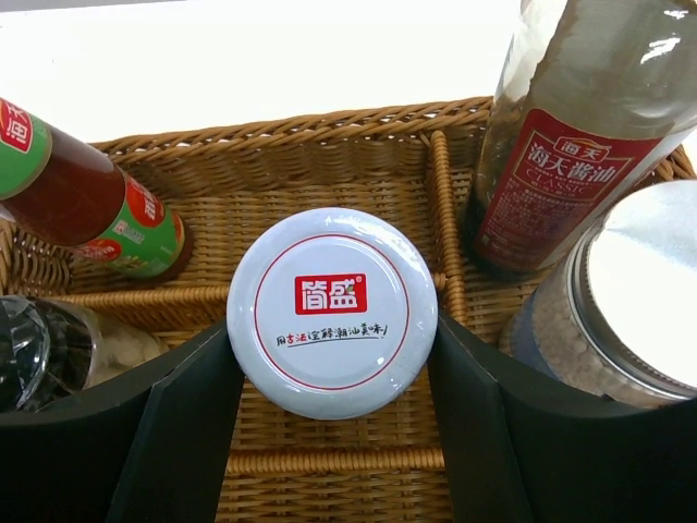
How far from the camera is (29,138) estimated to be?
0.562ft

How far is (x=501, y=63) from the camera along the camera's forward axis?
0.325m

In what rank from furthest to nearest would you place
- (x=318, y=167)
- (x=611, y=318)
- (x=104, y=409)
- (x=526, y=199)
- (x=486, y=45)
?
(x=486, y=45), (x=318, y=167), (x=526, y=199), (x=611, y=318), (x=104, y=409)

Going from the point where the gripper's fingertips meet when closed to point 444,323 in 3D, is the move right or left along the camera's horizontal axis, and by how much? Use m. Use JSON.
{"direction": "right", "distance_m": 0.033}

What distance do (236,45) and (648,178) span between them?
1.064 feet

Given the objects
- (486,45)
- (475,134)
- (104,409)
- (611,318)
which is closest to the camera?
(104,409)

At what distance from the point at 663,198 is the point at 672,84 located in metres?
0.029

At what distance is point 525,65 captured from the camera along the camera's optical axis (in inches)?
4.95

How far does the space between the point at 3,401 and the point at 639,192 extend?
0.232m

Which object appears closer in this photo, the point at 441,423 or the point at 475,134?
the point at 441,423

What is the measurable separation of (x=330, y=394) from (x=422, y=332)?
3.0cm

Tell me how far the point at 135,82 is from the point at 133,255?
0.204 metres

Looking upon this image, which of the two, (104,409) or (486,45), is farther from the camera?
(486,45)

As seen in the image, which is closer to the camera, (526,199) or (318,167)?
(526,199)

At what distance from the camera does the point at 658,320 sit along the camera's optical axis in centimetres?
10.6

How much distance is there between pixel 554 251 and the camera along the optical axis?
8.12 inches

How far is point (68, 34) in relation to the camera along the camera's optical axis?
39.4 centimetres

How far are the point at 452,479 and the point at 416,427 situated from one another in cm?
13.9

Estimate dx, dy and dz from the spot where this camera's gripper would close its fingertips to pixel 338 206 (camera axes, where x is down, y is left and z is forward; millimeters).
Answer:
(-59, 3, 144)

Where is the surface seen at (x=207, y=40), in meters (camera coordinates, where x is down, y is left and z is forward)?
(-0.196, 0.125, 0.371)

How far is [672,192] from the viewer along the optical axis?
11.5cm

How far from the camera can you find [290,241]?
0.411 feet

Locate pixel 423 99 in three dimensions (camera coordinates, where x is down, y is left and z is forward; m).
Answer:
(-0.125, -0.055, 0.323)

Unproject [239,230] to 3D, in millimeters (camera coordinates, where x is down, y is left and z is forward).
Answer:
(-24, 77, 296)

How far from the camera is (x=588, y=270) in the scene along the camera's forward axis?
0.371 ft

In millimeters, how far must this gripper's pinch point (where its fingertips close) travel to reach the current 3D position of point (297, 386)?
36

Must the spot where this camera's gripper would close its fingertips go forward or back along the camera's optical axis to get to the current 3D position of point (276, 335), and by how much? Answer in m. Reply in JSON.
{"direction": "back", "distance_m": 0.029}
